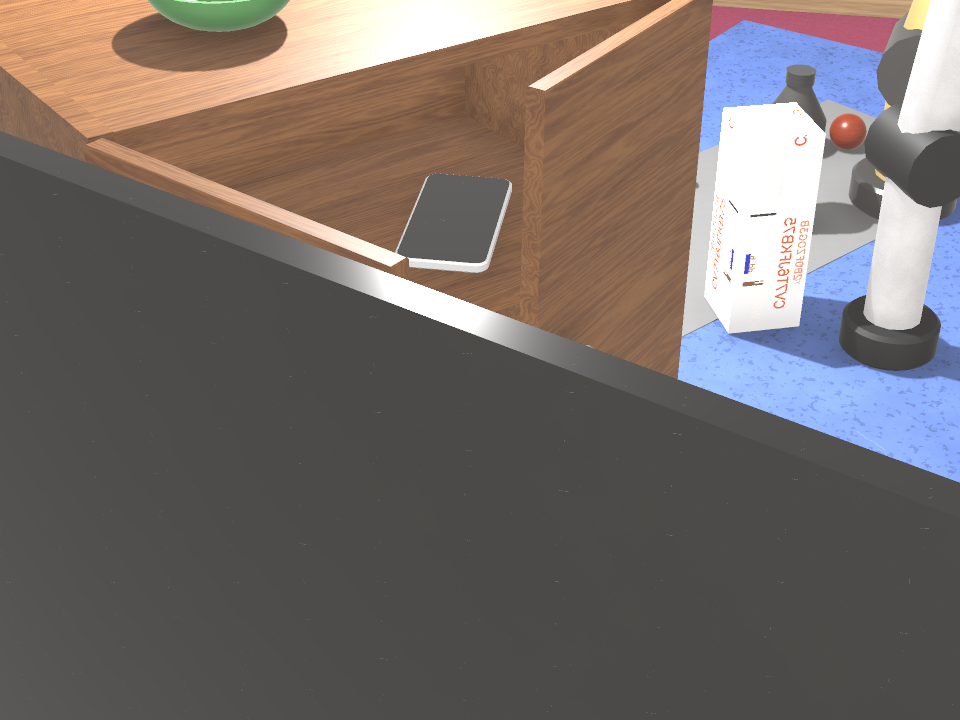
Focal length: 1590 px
How much is the distance from the box at 763,216 to the ball at 848,131?
Answer:
0.44 m
Estimate the camera's range to the phone at 455,223.
Answer:
1.22 m
Work out how far the spot at pixel 946,237 is from the spot at pixel 654,411.
Answer:
1.15 m
Now find how far the phone at 455,223 is from the spot at pixel 956,406.
Answer:
0.50 m
the depth at the ball at 848,131?
Answer:
1.83 m
